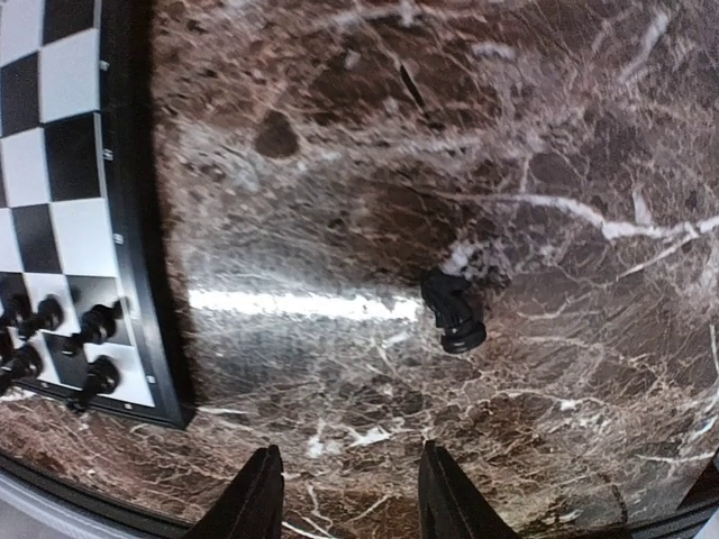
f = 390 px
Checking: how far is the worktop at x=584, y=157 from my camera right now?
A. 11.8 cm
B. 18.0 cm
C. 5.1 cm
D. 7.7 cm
A
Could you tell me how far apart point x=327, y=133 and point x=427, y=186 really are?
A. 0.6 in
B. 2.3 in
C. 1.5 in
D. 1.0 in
C
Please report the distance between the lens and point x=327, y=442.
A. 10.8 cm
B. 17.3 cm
B
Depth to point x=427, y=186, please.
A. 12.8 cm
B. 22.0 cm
A
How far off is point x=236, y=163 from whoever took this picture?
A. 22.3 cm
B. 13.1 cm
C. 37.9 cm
B
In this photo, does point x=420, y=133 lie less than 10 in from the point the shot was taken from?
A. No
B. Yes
B
